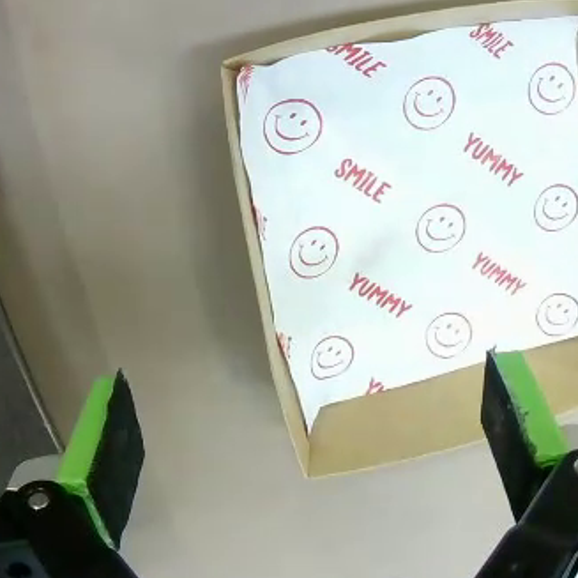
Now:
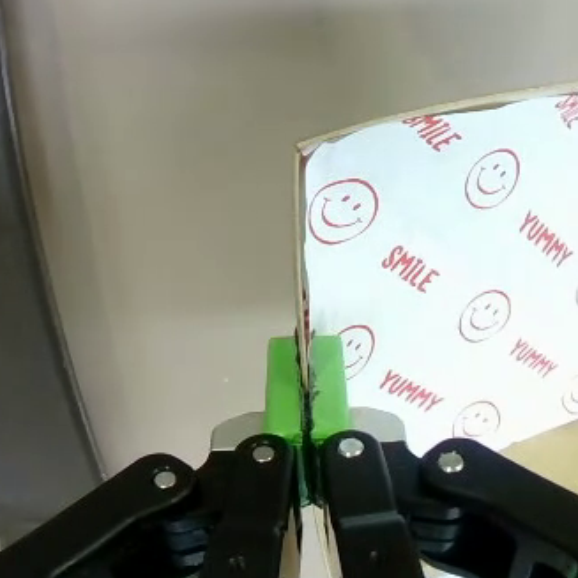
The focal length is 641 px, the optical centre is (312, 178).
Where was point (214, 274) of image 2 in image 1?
[221, 39]
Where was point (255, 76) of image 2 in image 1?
out of view
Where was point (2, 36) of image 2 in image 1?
out of view
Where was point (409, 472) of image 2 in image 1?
on the gripper
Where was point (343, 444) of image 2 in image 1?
on the gripper
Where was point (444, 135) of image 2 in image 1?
moved
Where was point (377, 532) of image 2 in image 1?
on the gripper
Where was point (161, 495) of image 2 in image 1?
on the gripper
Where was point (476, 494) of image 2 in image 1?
on the gripper
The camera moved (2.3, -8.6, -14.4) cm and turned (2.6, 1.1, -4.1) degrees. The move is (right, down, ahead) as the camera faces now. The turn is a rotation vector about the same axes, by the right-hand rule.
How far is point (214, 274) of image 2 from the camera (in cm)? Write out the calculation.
In image 1: (221, 39)
Lens distortion: small
Without the rotation = (221, 39) rotated by (-2.6, -1.1, 4.1) degrees = (218, 62)
Shift in y = 62 - 274 = -212 px
Pixels from centre = 62 - 178 = -116 px
Depth = (focal length × move down - pixels from centre × move ahead) / shift = (641 × (-8.6) - (-116) × (-14.4)) / (-212) = (-5512.6 - 1670.4) / (-212) = -7183 / (-212) = 33.9 cm
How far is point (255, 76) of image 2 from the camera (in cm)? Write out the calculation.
In image 1: out of view, so can't triangulate
Depth ≈ 31.0 cm
